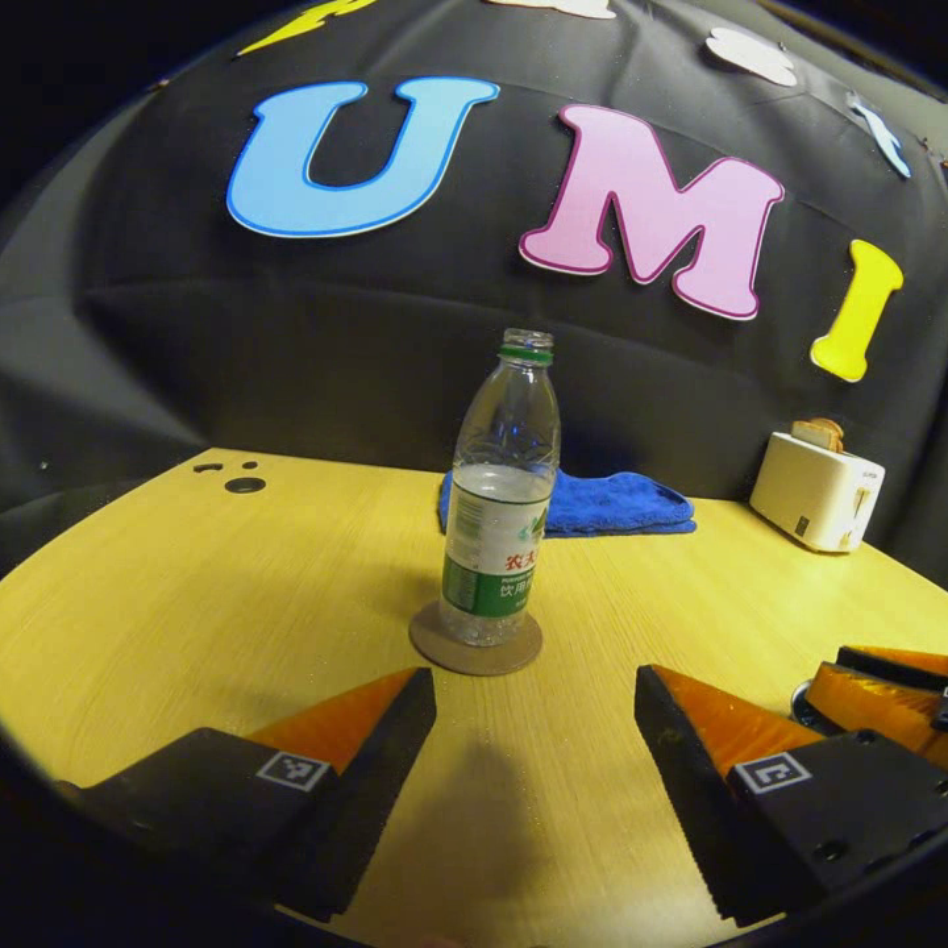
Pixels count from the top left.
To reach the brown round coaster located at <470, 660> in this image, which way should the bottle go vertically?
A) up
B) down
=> B
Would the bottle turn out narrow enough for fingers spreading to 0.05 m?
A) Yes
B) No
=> A
